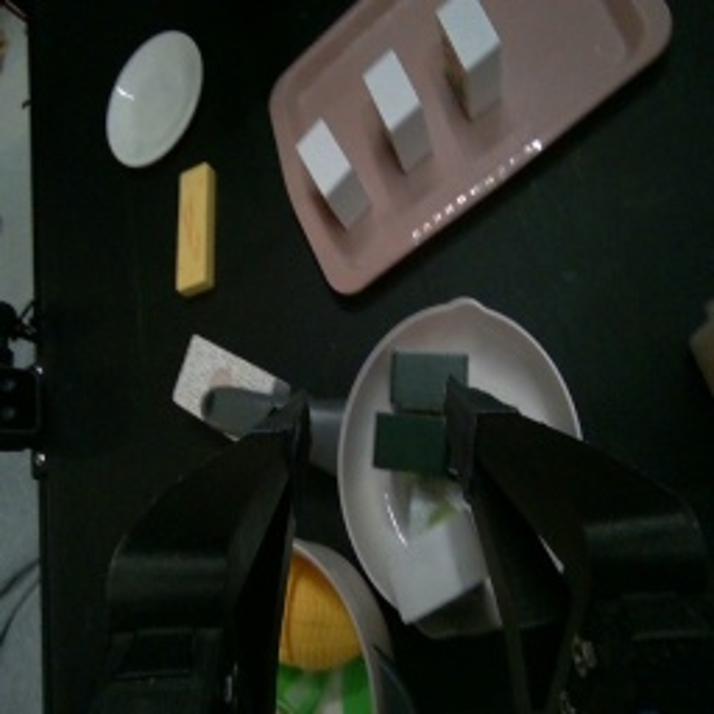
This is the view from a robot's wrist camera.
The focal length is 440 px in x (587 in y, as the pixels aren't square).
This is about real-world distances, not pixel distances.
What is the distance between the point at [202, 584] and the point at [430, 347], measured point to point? 10.4 in
